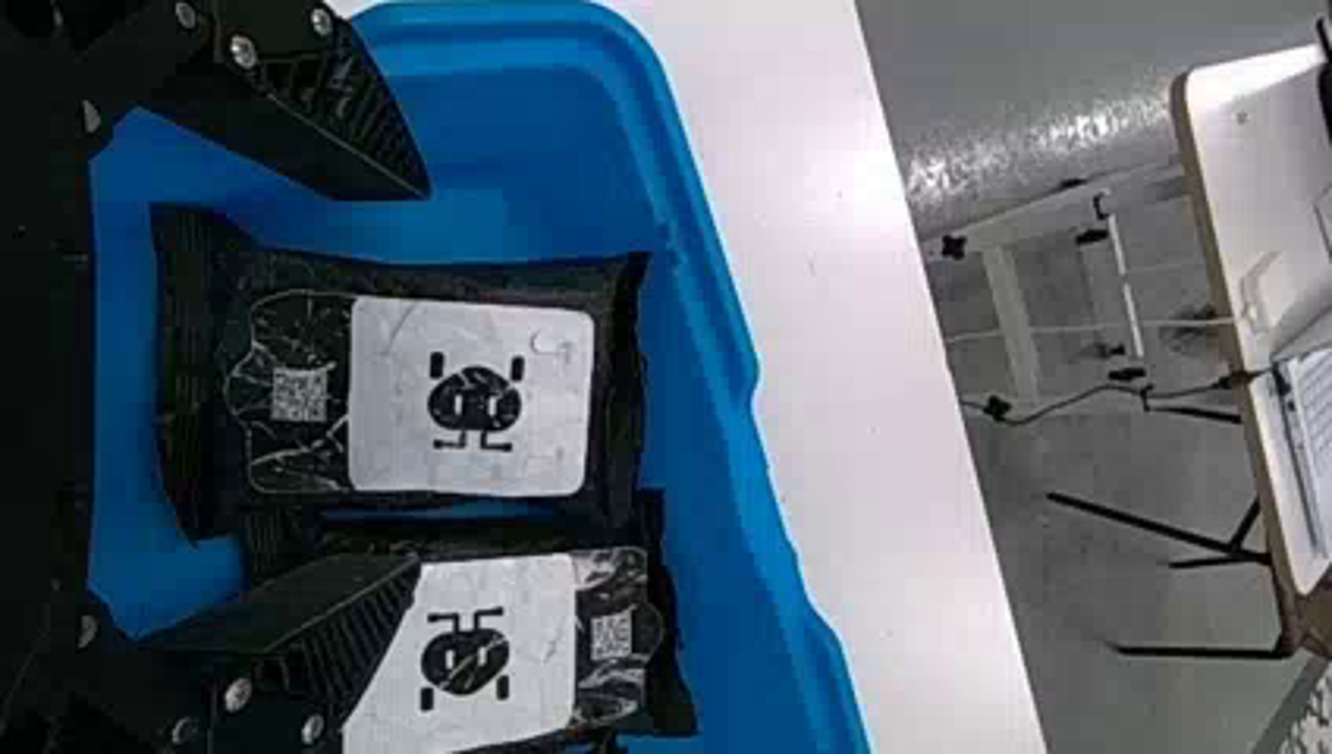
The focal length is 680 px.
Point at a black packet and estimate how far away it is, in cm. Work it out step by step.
Pixel: (375, 384)
Edges: (161, 372), (642, 372)
Span in pixels = 642 - 161 = 481 px
Physical span ~ 12.9 cm
Depth = focal length * physical span / span in pixels = 680 * 12.9 / 481 = 18.2 cm
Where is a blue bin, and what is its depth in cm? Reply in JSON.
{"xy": [526, 80], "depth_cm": 19.0}
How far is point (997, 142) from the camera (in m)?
1.743
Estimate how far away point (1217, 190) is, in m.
0.716
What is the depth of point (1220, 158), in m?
0.724
